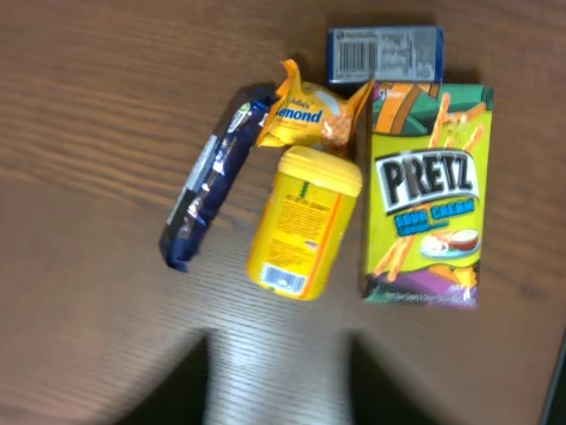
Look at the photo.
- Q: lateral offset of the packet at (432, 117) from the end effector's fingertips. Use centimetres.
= 10.4 to the right
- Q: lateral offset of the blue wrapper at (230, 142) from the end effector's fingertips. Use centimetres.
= 3.2 to the left
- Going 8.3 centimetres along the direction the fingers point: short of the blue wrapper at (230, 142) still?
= Yep.
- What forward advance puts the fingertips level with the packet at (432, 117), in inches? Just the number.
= 7.4
